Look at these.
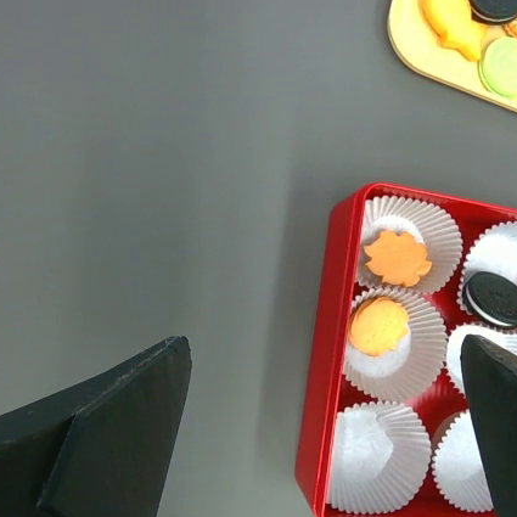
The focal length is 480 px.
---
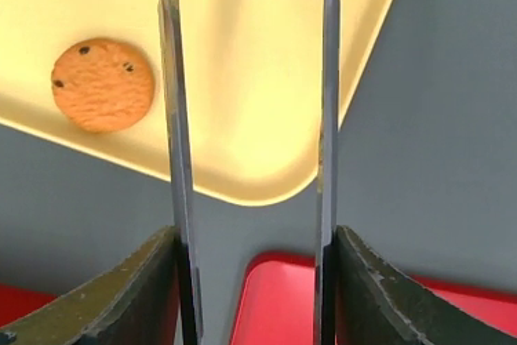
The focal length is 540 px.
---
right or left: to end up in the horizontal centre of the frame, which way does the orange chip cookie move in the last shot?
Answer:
right
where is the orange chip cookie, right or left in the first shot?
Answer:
right
